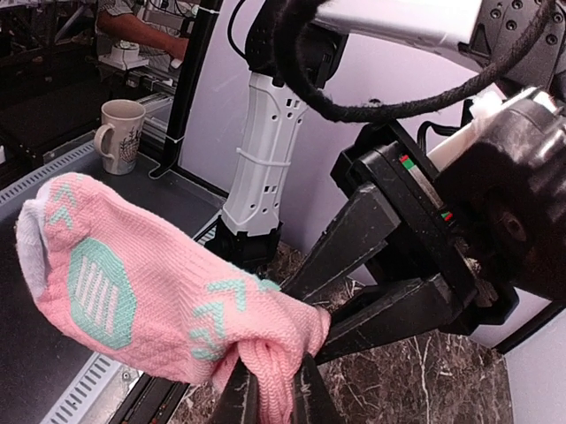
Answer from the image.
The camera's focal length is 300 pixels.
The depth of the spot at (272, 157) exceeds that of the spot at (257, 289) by 10.0 in.
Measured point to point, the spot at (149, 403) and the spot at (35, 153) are 21.4 in apart.
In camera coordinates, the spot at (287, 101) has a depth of 12.2 in.
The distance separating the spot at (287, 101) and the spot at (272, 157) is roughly 2.6 in.
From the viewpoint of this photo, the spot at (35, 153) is 19.7 in away.
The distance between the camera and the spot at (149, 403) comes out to 12.1 in.
